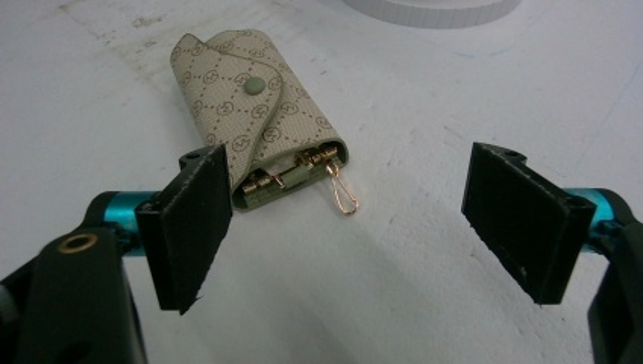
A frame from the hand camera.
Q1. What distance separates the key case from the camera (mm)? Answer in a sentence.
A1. The camera sees the key case at a depth of 147 millimeters.

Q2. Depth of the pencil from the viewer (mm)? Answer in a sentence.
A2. I can't tell, because I don't see any pencil.

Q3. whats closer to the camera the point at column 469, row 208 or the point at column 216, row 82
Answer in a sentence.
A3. Depth-wise, of the point at column 469, row 208 and the point at column 216, row 82, the nearer is the point at column 469, row 208.

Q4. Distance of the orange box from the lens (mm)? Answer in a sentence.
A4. I don't see the orange box anywhere in the frame.

